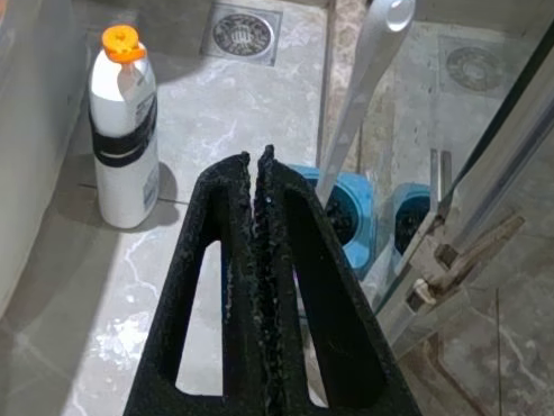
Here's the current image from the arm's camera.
camera-nearest of the spot at pixel (106, 351) and the spot at pixel (493, 197) ... The spot at pixel (493, 197)
nearer the camera, the spot at pixel (79, 360) or the spot at pixel (520, 215) ... The spot at pixel (520, 215)
farther from lens, the spot at pixel (176, 174) or the spot at pixel (101, 387) ... The spot at pixel (176, 174)
lens-to-spot at pixel (101, 169) distance ... 67.5 centimeters
